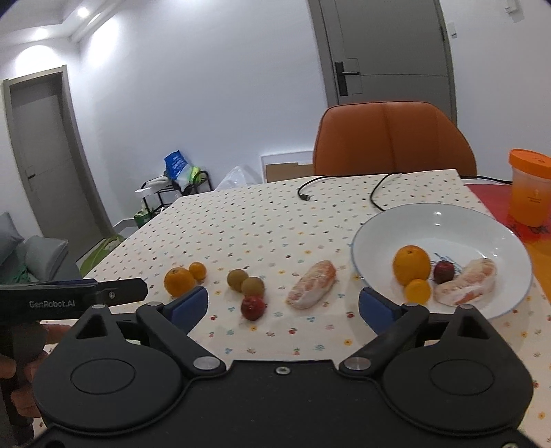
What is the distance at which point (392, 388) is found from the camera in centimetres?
4.5

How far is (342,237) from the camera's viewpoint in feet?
1.101

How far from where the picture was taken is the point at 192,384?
0.048 meters

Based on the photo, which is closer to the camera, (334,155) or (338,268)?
(338,268)

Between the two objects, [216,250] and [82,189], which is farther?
[82,189]

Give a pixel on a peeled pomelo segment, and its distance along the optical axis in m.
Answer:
[312, 284], 0.242 m

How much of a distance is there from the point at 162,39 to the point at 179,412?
224.1 cm

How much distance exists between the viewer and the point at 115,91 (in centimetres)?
172.8

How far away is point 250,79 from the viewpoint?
4.940 feet

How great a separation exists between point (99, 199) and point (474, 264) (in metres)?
2.905

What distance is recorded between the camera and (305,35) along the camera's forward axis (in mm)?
1283

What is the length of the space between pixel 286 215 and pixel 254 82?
1452 mm

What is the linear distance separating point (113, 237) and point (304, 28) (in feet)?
8.530

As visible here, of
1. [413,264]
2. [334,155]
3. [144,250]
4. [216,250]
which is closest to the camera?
[413,264]

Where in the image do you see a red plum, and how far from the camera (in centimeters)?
(253, 307), 23.5 centimeters

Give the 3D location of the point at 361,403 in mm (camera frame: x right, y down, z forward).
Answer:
(16, 37, 43)

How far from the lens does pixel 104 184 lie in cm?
223.1

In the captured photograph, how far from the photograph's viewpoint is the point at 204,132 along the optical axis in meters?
1.764

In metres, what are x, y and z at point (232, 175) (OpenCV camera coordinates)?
(-0.341, -0.354, 1.689)
